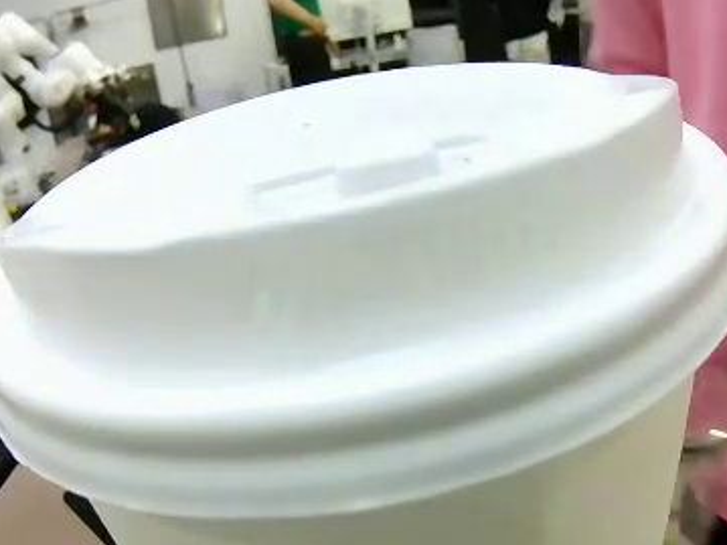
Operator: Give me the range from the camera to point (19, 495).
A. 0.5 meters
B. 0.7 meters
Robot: B. 0.7 meters
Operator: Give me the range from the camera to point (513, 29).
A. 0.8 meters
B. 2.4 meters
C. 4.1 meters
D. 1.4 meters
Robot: C. 4.1 meters
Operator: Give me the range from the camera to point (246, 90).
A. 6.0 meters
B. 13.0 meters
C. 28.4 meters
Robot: A. 6.0 meters
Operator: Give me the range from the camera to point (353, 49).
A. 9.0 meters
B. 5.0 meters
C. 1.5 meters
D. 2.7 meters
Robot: B. 5.0 meters
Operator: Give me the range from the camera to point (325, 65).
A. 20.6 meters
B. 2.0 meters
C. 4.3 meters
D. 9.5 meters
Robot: C. 4.3 meters
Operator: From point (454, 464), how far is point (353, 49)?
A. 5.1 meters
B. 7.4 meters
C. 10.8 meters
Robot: A. 5.1 meters
